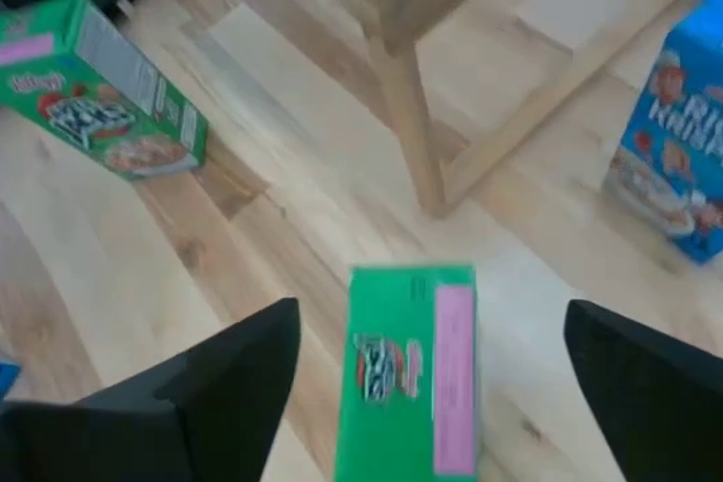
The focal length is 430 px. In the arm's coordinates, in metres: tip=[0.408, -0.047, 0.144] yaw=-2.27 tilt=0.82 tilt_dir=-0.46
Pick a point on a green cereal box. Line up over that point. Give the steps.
Green cereal box: pixel (51, 61)
Spot straight below the gripper: (453, 342)
Offset right in the picture ~ -0.209 m
Offset up in the picture ~ 0.161 m
Picture right, in the arm's axes = (cos(yaw), sin(yaw)) = (cos(-2.27), sin(-2.27)) = (-0.644, -0.765)
Picture up, in the arm's axes = (-sin(yaw), cos(yaw)) = (0.765, -0.644)
Move = offset right * picture right + offset up * picture up = -0.209 * (-0.644, -0.765) + 0.161 * (0.765, -0.644) = (0.258, 0.056) m
New position = tip + move = (0.408, -0.047) + (0.258, 0.056) = (0.666, 0.009) m
Length of the move = sqrt(0.258**2 + 0.056**2) = 0.264 m
Lined up before moving (within 0.02 m)? 0.264 >= 0.02, so no
